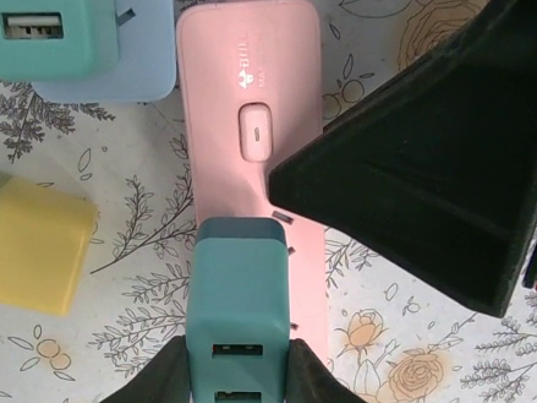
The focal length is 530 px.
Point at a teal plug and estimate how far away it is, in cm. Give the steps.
Pixel: (240, 301)
Edges: (186, 318), (289, 318)
Size in the image = 289 - 186 = 103 px
Physical size ≈ 2.5 cm
Distance from the camera = focal length * physical size / size in the image = 530 * 2.5 / 103 = 12.9 cm
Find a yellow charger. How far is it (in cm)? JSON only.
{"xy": [20, 240], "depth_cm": 17.5}
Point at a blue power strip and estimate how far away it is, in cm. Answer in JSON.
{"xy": [147, 58], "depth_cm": 15.5}
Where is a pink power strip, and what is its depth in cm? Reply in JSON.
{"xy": [252, 88], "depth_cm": 16.2}
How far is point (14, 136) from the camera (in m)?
0.186
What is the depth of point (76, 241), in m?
0.178
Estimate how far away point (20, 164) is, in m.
0.191
